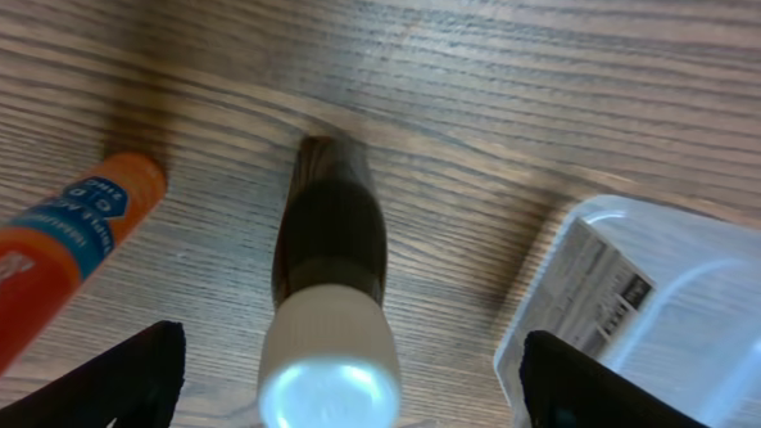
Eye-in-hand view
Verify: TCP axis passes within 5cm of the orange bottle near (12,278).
nope
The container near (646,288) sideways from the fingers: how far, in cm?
right 9.5cm
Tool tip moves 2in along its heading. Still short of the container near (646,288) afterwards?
nope
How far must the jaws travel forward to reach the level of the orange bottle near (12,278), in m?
0.010m
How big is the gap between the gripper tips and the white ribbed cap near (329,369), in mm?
20mm
